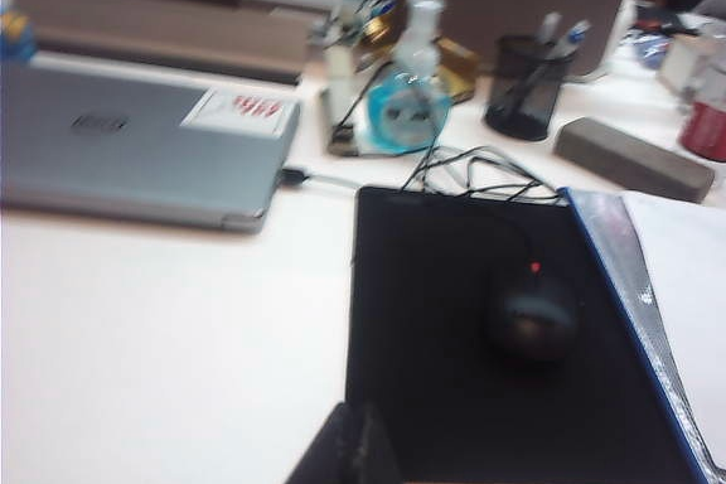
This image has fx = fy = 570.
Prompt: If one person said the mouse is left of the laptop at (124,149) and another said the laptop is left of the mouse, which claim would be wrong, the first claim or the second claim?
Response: The first claim.

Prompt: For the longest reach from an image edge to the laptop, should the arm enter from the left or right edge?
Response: Right.

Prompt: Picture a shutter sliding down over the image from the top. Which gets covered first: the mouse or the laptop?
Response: The laptop.

